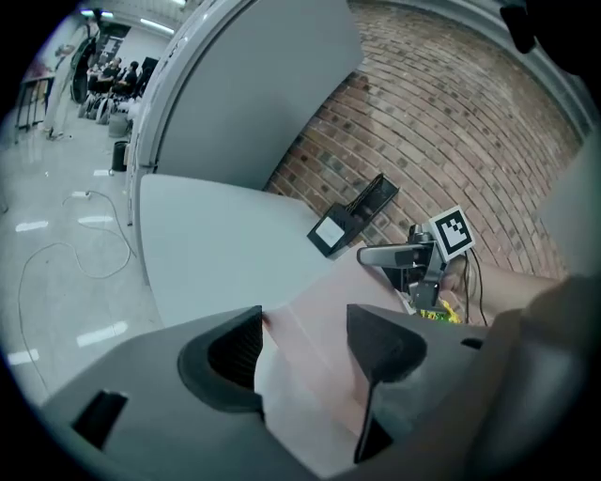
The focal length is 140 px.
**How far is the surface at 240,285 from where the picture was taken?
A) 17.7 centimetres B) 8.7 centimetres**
A) 17.7 centimetres

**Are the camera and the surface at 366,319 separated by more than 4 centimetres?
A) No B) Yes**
B) Yes

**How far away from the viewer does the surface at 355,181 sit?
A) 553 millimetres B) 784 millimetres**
A) 553 millimetres

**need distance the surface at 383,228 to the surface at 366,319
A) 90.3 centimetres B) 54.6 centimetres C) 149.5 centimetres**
B) 54.6 centimetres

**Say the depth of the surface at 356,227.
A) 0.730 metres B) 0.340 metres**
B) 0.340 metres

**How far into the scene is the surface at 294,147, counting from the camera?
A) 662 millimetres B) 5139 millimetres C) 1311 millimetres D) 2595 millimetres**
A) 662 millimetres

